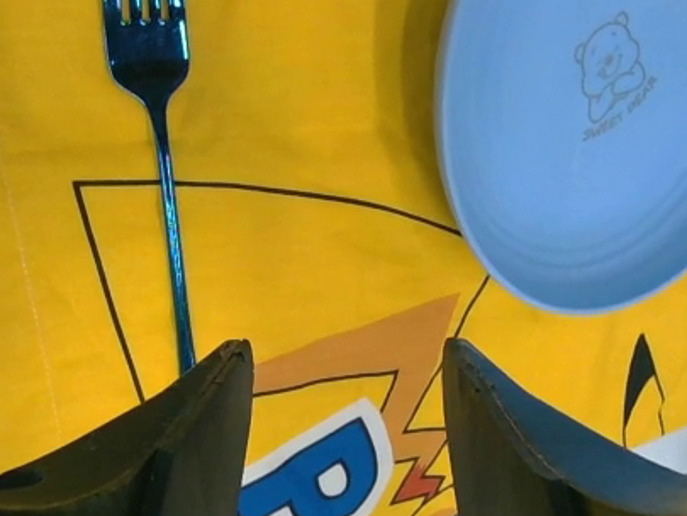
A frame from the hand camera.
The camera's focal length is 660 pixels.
depth reading for point x=374, y=375: 27.8 centimeters
nearer the camera, point x=530, y=345 or point x=26, y=325: point x=26, y=325
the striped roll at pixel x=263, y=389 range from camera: can't see any striped roll
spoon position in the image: no spoon in view
